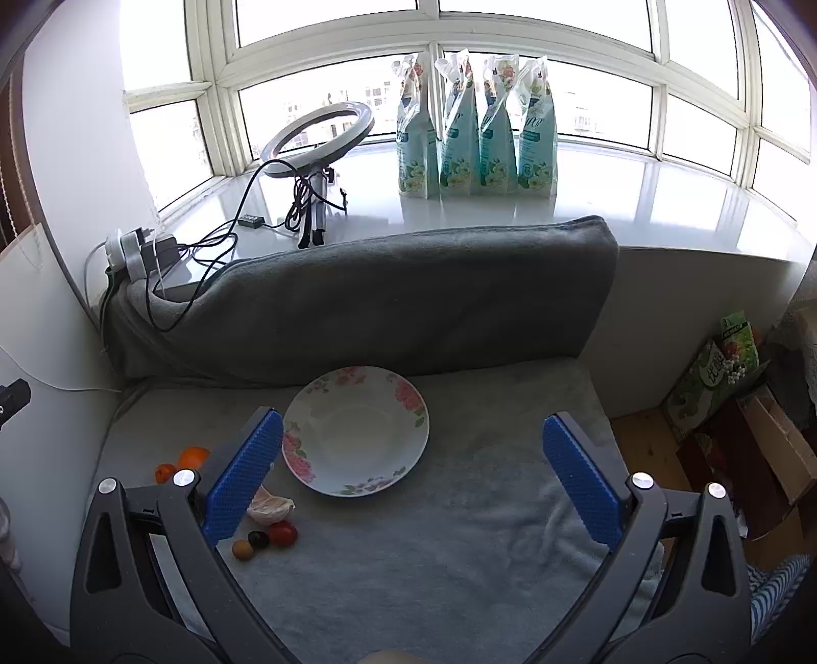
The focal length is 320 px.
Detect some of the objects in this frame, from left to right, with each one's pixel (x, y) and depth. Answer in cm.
1. orange fruit: [163, 472], 29.2 cm
2. orange fruit: [193, 457], 29.0 cm
3. small brown ball: [242, 550], 23.7 cm
4. small black ball: [258, 540], 25.1 cm
5. garlic bulb: [266, 508], 26.4 cm
6. red cherry tomato: [282, 534], 25.5 cm
7. ring light: [313, 164], 46.6 cm
8. white floral plate: [358, 431], 36.9 cm
9. teal plastic bag: [416, 141], 38.6 cm
10. teal plastic bag: [459, 169], 42.2 cm
11. teal plastic bag: [498, 173], 42.3 cm
12. teal plastic bag: [537, 168], 40.9 cm

